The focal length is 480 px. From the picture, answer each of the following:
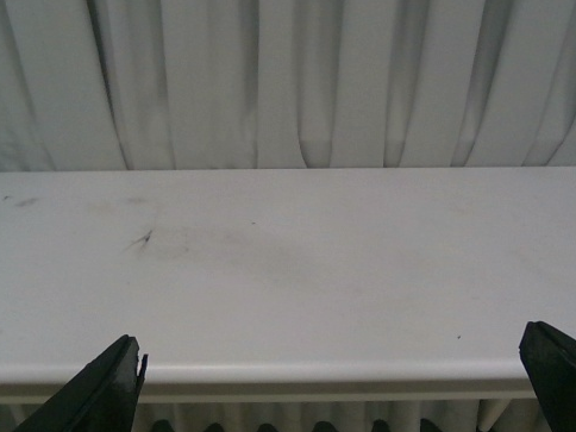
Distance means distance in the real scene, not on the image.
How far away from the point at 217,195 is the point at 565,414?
66.5cm

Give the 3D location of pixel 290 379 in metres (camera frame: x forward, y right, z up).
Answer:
(0.425, 0.003, -0.148)

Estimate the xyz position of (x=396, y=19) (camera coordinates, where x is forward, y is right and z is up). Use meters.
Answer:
(0.685, 0.154, 0.279)

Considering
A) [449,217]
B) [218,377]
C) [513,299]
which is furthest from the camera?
[449,217]

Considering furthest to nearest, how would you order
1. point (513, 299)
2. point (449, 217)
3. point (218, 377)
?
point (449, 217) → point (513, 299) → point (218, 377)

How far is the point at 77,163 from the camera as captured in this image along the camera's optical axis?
0.75 meters

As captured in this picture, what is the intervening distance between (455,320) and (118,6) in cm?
58.1

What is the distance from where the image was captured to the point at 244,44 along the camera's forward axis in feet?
2.22

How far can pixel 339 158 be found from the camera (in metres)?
0.76

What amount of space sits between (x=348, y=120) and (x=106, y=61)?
0.37 meters

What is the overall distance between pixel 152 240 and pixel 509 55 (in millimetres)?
562

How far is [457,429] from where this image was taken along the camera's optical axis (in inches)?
34.35

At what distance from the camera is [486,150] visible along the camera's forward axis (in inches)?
29.99

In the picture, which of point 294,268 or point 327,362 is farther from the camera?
point 294,268

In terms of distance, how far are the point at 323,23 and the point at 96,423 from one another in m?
0.67

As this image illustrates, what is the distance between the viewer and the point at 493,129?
741 mm

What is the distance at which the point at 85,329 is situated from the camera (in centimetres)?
47.3

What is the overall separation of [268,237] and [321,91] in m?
0.24

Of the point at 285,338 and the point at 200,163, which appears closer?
the point at 285,338

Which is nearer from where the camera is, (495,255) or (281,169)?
(495,255)

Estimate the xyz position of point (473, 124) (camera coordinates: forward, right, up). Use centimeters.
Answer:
(75.7, 29.0, 14.4)

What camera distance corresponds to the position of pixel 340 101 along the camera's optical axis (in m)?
0.71

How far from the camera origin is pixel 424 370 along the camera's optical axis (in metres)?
0.43
